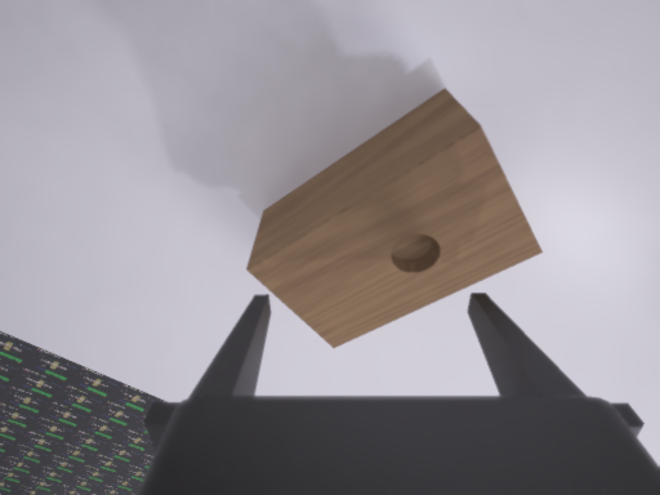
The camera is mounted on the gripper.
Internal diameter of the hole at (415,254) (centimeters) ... 1.9 cm
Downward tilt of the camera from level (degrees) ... 54°
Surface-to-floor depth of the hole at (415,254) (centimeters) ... 0.7 cm
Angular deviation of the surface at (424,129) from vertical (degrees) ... 0°
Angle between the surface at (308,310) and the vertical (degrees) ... 90°
